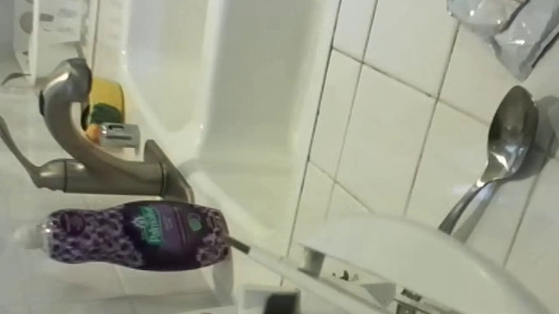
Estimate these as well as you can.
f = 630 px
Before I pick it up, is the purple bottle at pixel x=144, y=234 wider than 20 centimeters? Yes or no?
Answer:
No.
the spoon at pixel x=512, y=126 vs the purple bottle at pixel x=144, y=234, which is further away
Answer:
I think the purple bottle.
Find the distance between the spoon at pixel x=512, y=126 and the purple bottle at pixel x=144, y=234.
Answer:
My estimate is 52.0 centimeters.
